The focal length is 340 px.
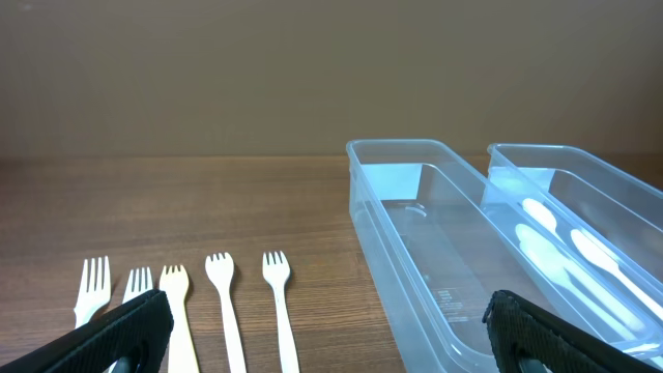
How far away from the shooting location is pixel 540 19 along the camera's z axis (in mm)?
558

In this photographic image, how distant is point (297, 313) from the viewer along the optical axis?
315 mm

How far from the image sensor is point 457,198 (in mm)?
423

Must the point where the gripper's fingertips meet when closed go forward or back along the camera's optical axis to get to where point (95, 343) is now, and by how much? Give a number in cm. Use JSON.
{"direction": "back", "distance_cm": 2.9}

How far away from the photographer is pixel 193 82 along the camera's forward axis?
21.55 inches

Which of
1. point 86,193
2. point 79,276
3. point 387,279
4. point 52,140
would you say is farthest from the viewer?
point 52,140

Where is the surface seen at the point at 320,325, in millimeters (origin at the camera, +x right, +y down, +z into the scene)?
(-10, 125, 303)

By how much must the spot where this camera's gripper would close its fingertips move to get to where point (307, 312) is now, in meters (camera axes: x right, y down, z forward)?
(-0.022, 0.083, 0.220)

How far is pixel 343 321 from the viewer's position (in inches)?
12.16

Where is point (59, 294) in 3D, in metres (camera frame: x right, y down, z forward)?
(-0.262, 0.103, 0.319)

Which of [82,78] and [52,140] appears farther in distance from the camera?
[52,140]

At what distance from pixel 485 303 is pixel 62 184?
0.597 metres

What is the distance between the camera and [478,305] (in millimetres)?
331

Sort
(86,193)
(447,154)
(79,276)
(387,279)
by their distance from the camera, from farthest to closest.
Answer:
(86,193)
(447,154)
(79,276)
(387,279)

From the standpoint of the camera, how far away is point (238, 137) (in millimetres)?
605

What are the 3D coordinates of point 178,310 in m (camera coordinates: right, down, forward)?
(-0.141, 0.113, 0.308)

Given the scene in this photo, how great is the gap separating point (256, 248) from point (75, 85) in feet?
1.374

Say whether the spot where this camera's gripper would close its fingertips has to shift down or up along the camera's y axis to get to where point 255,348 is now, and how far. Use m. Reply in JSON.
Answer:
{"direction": "down", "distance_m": 0.101}

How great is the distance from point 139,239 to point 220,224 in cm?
9.3

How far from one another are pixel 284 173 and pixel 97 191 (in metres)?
0.277

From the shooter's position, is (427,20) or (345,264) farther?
(427,20)

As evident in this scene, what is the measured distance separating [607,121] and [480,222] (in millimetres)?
520

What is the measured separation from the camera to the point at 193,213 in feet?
1.479

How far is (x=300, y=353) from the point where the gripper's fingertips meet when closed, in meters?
0.211

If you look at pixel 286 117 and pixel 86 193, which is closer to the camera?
pixel 86 193

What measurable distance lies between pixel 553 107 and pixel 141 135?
2.525 feet

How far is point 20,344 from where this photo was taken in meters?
0.273
